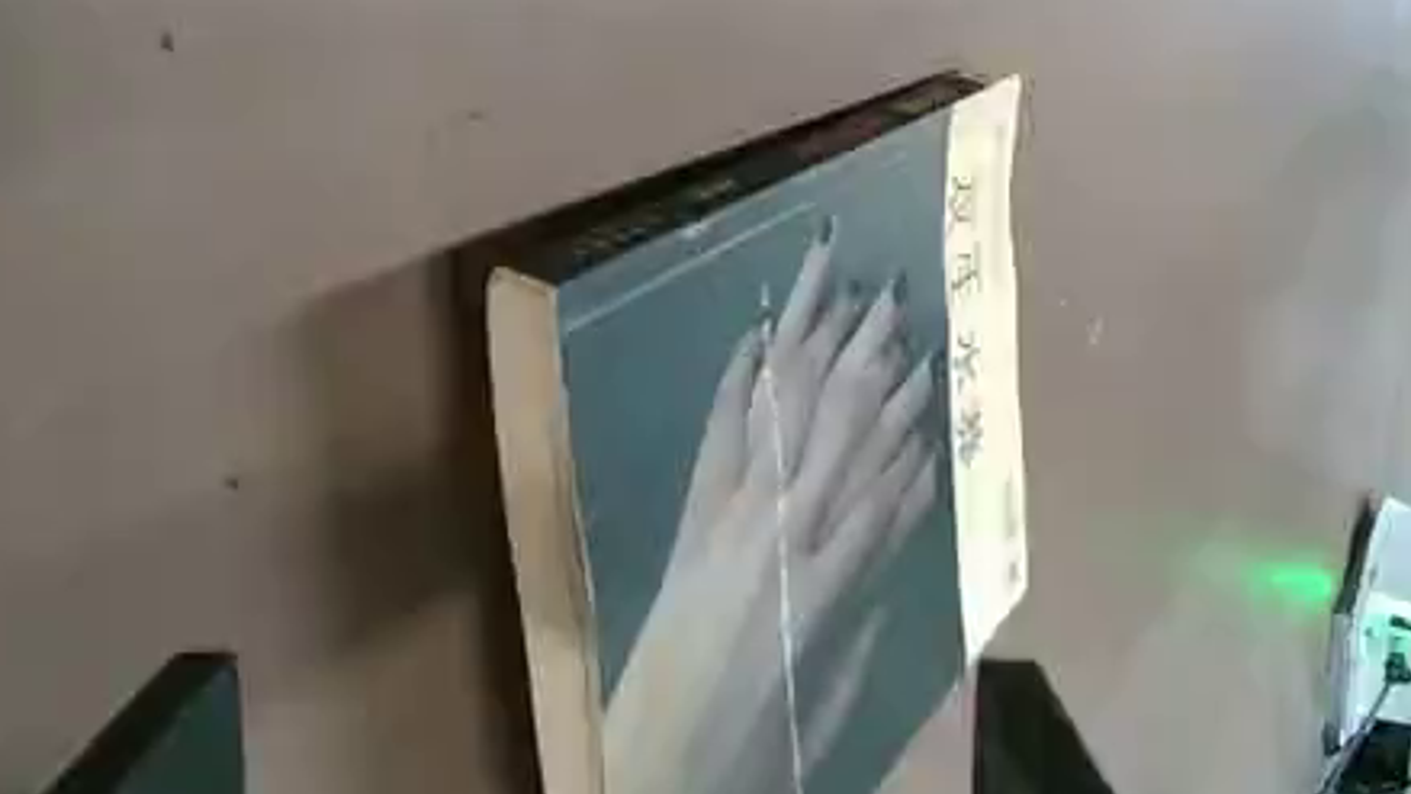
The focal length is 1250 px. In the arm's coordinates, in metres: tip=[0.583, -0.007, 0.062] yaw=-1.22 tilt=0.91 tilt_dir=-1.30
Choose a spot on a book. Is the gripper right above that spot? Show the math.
Book: at (756, 348)
Going straight down, the gripper lands at: (303, 546)
Offset right in the image ≈ 0.086 m
Offset up in the image ≈ 0.019 m
Image right, in the arm's axes = (cos(yaw), sin(yaw)) = (cos(-1.22), sin(-1.22)) = (0.344, -0.939)
Image up, in the arm's axes = (-sin(yaw), cos(yaw)) = (0.939, 0.344)
Move = offset right · image right + offset up · image up = 0.086 · (0.344, -0.939) + 0.019 · (0.939, 0.344) = (0.047, -0.074) m
Target = tip + move = (0.583, -0.007) + (0.047, -0.074) = (0.630, -0.081) m
Length of the move = √(0.047² + (-0.074)²) = 0.088 m
Lined up (within 0.02 m)? 0.088 ≥ 0.02, so no
